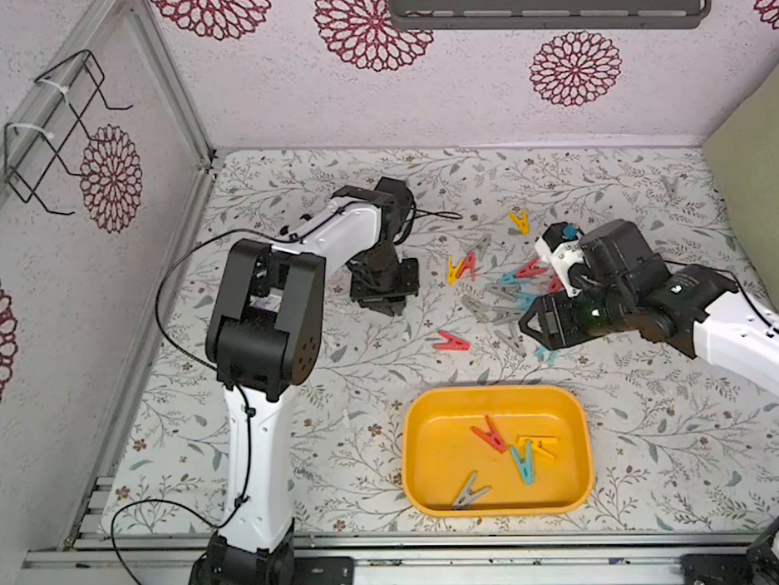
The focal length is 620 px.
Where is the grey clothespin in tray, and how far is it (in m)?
(469, 497), 0.817 m
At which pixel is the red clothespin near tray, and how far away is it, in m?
(454, 343), 0.967 m
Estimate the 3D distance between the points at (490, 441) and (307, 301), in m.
0.41
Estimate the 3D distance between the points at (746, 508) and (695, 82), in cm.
72.9
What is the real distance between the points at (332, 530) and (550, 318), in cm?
40.4
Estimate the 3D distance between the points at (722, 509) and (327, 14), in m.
0.96
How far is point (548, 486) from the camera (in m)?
0.84
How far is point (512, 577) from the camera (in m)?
0.77
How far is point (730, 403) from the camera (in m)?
0.91
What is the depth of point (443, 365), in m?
0.95
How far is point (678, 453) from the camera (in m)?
0.86
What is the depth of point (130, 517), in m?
0.81
